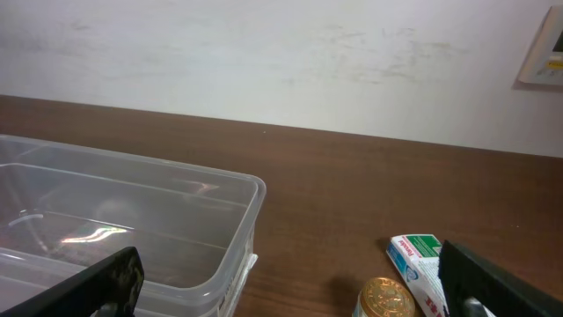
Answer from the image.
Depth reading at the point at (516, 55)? 0.515 meters
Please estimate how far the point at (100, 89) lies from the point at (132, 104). 0.080 meters
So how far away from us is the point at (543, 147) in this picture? 0.587 meters
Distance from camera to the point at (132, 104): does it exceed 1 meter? No
